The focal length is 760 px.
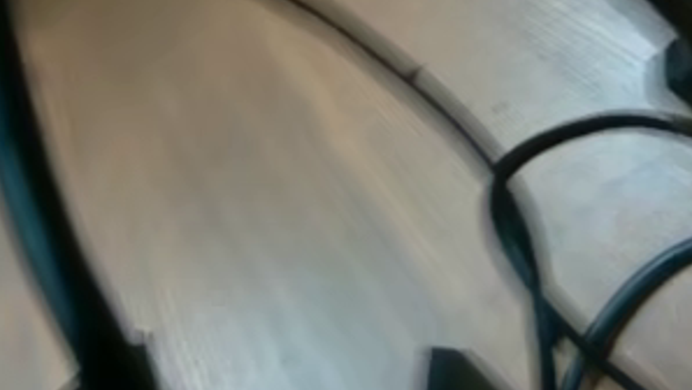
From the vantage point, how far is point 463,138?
0.335 metres

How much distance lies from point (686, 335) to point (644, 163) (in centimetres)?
6.1

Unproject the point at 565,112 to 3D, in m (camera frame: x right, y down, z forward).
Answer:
(0.088, -0.034, 0.308)

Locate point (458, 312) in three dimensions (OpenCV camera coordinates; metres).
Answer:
(0.045, 0.046, 0.315)

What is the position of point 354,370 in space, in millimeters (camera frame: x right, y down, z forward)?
(3, 76, 342)

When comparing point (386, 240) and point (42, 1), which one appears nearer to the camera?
point (386, 240)

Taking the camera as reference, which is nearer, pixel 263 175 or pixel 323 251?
pixel 323 251

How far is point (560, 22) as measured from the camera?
0.319 meters

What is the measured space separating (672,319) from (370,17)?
0.212 meters

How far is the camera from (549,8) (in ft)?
1.065

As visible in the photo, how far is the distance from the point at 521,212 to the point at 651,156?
54 millimetres

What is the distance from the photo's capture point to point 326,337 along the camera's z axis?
358mm

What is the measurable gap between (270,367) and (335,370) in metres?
0.042

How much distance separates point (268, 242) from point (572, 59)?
179mm

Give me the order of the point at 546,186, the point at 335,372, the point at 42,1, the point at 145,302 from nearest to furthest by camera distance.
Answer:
the point at 546,186, the point at 335,372, the point at 145,302, the point at 42,1

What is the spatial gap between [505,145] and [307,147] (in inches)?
4.65

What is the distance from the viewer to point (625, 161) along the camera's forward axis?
0.286 meters

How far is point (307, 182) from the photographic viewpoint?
0.394 metres

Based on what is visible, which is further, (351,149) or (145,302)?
(145,302)

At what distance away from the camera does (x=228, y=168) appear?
44.0cm

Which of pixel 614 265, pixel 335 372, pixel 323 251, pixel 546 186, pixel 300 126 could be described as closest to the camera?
pixel 614 265

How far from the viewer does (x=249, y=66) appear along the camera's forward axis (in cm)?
45.4

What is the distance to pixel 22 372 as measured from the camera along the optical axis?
1.739 feet
